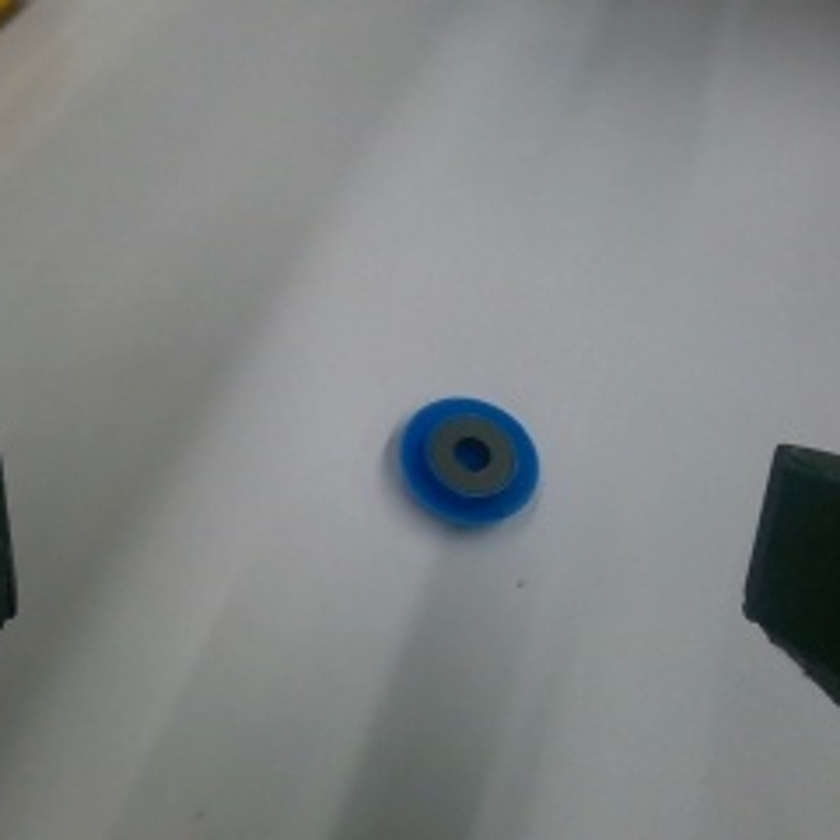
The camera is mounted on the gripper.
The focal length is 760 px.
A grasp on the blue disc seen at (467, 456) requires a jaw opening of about 3cm.
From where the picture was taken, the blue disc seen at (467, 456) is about 16cm away.
